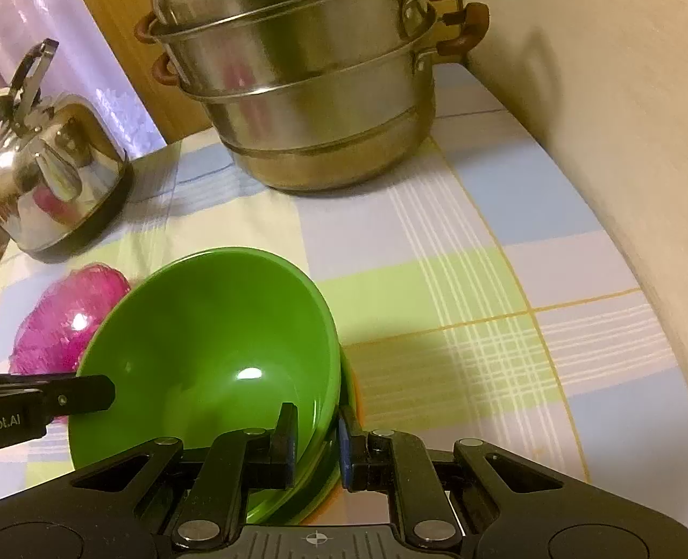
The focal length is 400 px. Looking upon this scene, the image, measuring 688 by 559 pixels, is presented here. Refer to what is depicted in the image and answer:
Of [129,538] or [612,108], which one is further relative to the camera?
[612,108]

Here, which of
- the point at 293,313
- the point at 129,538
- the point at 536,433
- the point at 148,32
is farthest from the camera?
the point at 148,32

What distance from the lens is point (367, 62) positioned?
299 mm

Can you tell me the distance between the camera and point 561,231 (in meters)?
0.339

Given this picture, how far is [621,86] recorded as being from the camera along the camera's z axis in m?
0.249

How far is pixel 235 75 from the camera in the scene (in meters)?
0.308

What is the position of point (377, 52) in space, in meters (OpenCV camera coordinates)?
(0.031, -0.191, 0.298)

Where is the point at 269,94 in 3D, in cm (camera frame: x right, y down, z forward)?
(-6.1, -16.1, 31.7)

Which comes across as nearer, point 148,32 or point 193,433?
point 193,433

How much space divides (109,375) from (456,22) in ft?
1.405

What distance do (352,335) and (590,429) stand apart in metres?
0.202

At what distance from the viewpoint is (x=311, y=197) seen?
0.428m

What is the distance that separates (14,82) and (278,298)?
590 millimetres

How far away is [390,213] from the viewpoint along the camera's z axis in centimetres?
39.1

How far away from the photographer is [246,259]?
0.588ft

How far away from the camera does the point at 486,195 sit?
382 millimetres

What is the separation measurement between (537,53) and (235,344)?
426mm

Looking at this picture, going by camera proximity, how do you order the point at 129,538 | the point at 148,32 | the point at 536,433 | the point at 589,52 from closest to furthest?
the point at 129,538, the point at 536,433, the point at 589,52, the point at 148,32

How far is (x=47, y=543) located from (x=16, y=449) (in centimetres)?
44.8

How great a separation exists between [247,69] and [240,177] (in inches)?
7.63

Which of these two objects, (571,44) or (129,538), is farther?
(571,44)

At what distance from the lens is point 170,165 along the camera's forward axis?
54.7 centimetres

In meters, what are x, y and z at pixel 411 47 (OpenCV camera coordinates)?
(0.063, -0.206, 0.311)
